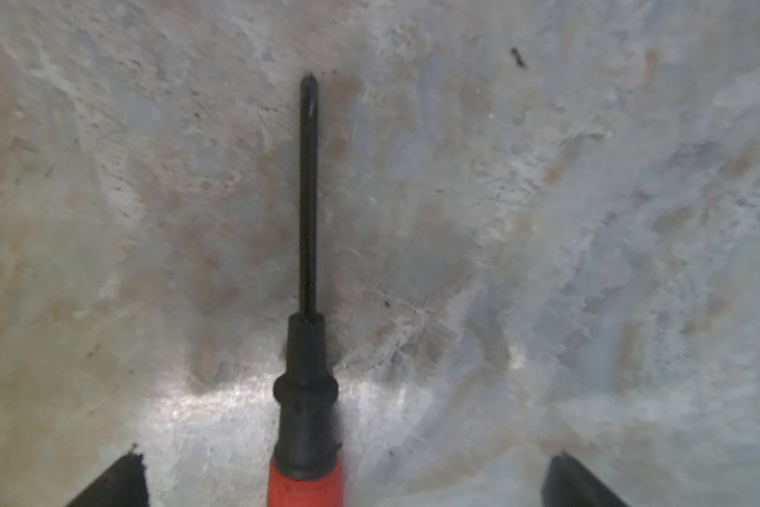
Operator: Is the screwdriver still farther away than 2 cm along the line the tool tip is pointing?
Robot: no
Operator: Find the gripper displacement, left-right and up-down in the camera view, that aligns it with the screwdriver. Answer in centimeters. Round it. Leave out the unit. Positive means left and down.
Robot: 1, 1
